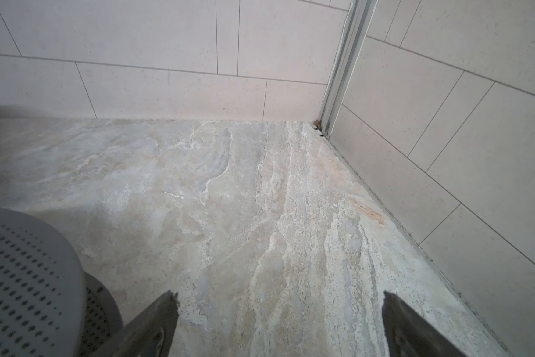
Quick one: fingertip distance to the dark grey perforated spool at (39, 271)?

13.9 centimetres.

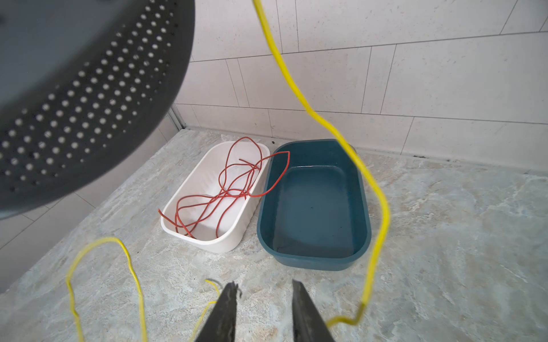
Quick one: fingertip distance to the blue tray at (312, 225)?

27.8 centimetres.

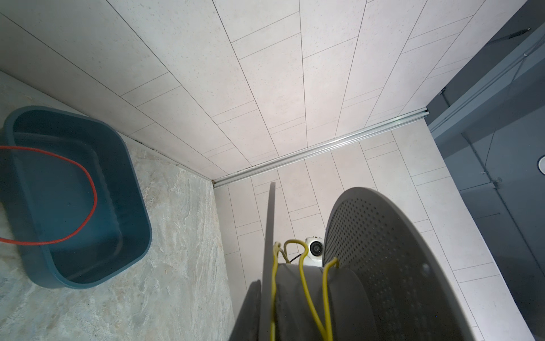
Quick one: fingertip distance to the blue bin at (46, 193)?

38.5 centimetres.

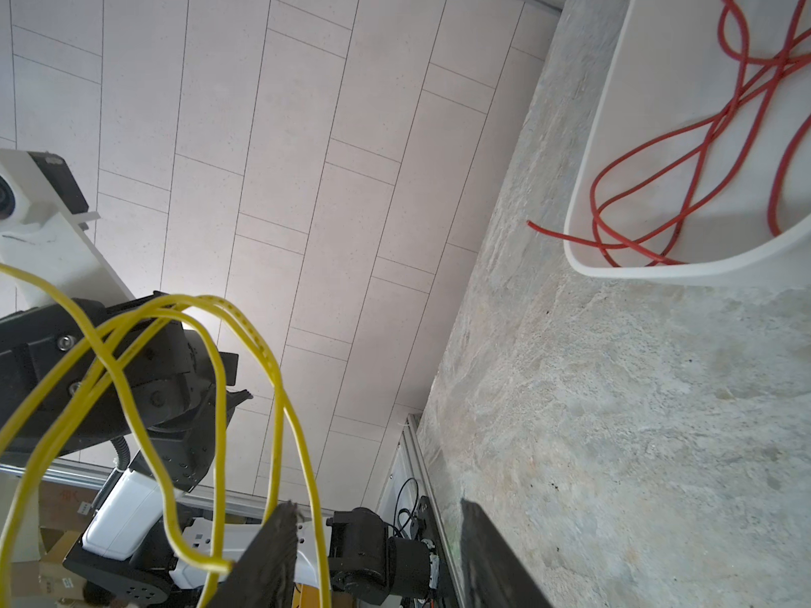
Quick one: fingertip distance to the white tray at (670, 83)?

35.1 centimetres.

